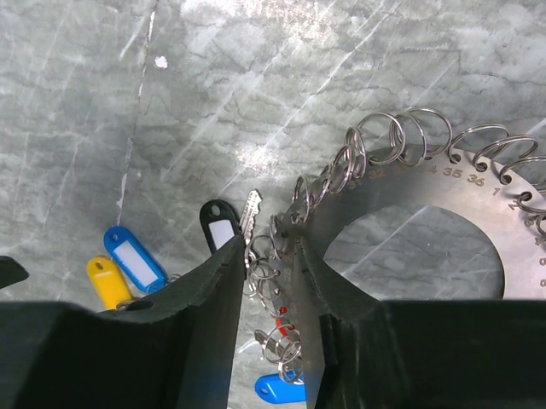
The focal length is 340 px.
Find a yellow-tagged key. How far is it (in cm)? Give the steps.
Position in the image: (103, 272)
Endpoints: (95, 257), (119, 302)
Apparent size = √((119 − 95)² + (302 − 257)²) = 51 px
Actual size ≈ 3.3 cm
Distance from the camera = focal length × actual size / apparent size = 340 × 3.3 / 51 = 22.0 cm
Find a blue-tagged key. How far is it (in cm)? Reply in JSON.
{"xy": [130, 255], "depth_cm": 20.3}
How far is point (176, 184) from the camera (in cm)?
18.2
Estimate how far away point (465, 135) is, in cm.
14.1
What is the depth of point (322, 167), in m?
0.160
